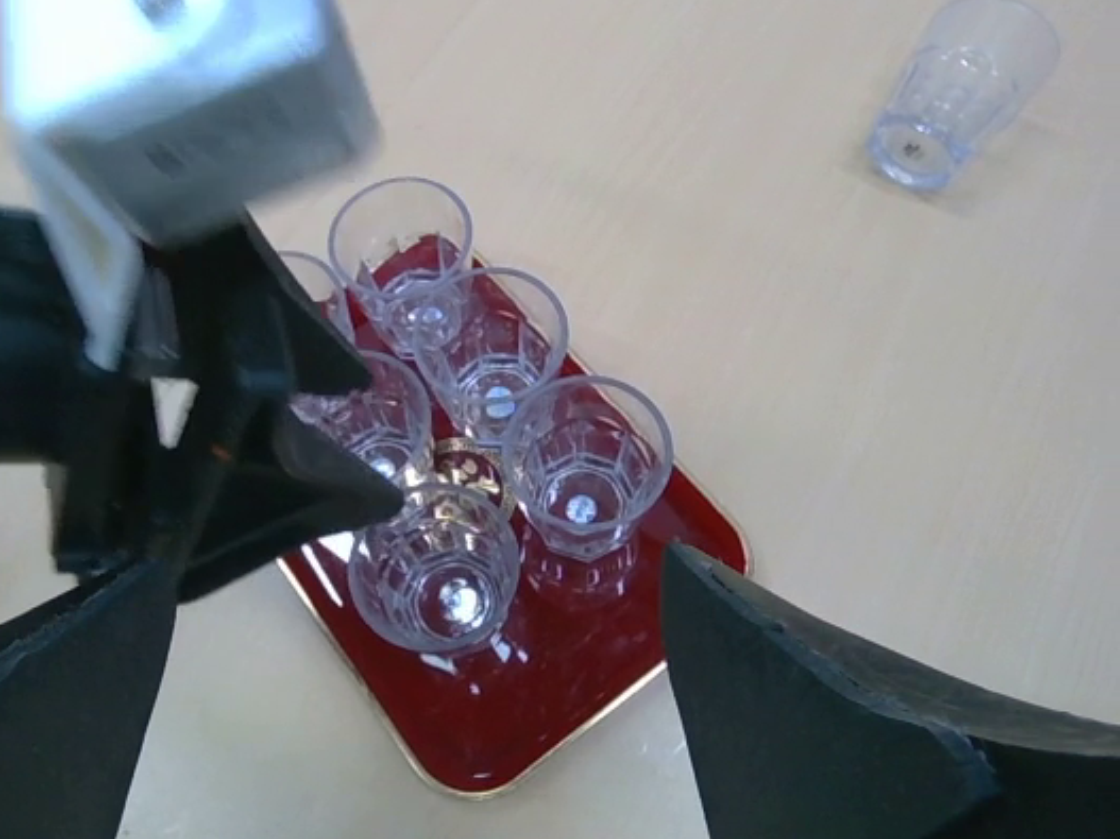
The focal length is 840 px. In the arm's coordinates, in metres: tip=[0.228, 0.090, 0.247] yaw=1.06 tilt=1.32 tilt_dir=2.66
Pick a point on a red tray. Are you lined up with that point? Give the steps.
Red tray: pixel (474, 718)
Where the gripper would land if it went straight down: (502, 735)
Gap right in the image ≈ -0.012 m
Gap up in the image ≈ 0.007 m
Image right, in the arm's axes = (cos(yaw), sin(yaw)) = (cos(1.06), sin(1.06)) = (0.489, 0.872)
Image up, in the arm's axes = (-sin(yaw), cos(yaw)) = (-0.872, 0.489)
Move = gap right × image right + gap up × image up = -0.012 × (0.489, 0.872) + 0.007 × (-0.872, 0.489) = (-0.012, -0.007) m
Goal = tip + move = (0.228, 0.090) + (-0.012, -0.007) = (0.216, 0.083) m
Distance to move = √((-0.012)² + (-0.007)²) = 0.014 m
Lined up (within 0.02 m)? 0.014 < 0.02, so yes
